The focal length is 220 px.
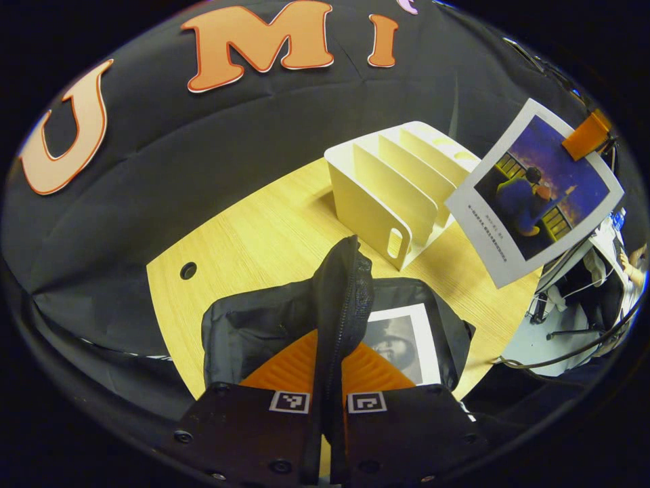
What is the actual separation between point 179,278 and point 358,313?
555 mm

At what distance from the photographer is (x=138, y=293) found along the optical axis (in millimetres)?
545

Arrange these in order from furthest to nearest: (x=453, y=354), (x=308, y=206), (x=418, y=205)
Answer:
(x=308, y=206) > (x=418, y=205) > (x=453, y=354)

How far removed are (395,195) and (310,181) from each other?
12.23 inches

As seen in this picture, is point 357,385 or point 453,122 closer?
point 357,385

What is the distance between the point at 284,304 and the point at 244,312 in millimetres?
76

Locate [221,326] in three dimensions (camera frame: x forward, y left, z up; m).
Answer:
(0.325, 0.183, -0.164)

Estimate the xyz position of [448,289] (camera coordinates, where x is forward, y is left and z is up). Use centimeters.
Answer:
(38.0, -25.1, -10.2)

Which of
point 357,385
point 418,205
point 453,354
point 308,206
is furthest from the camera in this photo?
point 308,206

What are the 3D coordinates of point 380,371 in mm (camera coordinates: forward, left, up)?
(86, -27, -70)

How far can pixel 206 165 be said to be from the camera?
1.500 feet

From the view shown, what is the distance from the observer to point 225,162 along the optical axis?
48.7 cm

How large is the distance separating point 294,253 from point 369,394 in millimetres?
428

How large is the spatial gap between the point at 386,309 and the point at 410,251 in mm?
170

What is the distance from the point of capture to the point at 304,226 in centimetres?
52.9

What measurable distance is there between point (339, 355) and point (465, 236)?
0.493 m

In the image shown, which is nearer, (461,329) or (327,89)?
(461,329)

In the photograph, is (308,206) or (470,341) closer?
(470,341)

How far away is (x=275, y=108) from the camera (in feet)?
1.441

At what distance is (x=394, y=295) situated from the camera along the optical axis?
0.348 metres

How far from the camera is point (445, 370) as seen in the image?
0.258 m

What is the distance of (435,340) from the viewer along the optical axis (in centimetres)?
29.6

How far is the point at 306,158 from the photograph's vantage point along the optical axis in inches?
25.89
